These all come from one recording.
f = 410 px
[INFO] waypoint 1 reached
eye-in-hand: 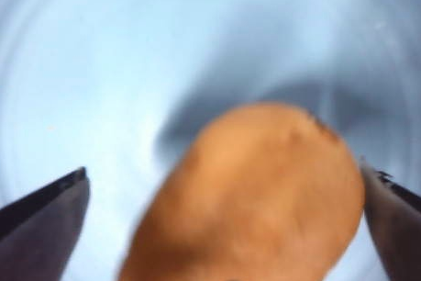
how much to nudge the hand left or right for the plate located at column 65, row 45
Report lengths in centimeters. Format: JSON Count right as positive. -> {"right_cm": -6}
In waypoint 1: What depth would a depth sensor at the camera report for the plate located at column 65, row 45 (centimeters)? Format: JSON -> {"estimate_cm": 16}
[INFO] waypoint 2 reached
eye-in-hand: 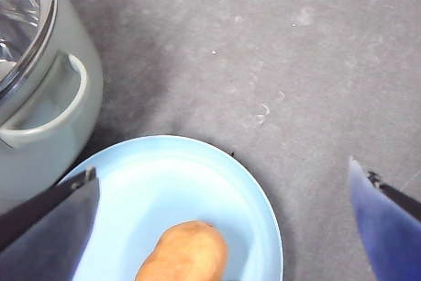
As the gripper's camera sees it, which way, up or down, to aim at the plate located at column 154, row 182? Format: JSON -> {"estimate": "down"}
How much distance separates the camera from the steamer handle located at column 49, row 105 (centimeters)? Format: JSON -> {"estimate_cm": 29}
